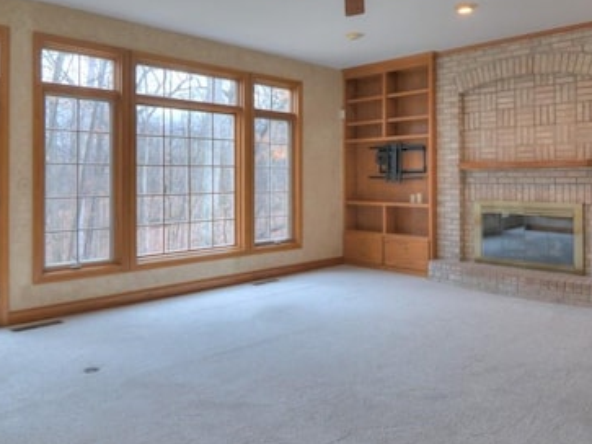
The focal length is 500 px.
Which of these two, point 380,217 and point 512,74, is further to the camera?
point 380,217

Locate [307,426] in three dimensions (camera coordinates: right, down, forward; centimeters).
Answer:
(6, 108, 281)

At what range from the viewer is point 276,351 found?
13.0 feet

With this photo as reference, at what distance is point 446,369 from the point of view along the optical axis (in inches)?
140

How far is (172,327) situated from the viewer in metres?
4.59

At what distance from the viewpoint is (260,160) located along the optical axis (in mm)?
6726

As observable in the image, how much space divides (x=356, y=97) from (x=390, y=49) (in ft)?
4.52

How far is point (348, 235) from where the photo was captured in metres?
7.70

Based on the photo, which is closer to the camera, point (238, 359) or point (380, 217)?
point (238, 359)

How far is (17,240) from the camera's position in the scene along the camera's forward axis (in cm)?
466

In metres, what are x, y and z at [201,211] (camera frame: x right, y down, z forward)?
(-1.15, -0.14, 6.14)

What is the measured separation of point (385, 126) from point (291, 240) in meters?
2.13

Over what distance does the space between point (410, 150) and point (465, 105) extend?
1012 millimetres

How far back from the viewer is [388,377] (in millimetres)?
3424

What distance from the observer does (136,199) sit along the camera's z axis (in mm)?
5429

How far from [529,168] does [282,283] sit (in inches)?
128

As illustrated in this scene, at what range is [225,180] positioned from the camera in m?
6.38

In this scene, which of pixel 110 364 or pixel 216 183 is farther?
pixel 216 183

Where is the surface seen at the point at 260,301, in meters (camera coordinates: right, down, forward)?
(-0.38, 0.83, 5.51)

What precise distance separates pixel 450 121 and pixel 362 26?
6.27 ft

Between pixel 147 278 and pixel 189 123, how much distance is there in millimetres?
1851

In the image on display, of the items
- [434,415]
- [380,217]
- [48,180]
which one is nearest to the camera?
[434,415]

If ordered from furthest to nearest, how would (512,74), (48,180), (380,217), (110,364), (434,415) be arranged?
(380,217) → (512,74) → (48,180) → (110,364) → (434,415)
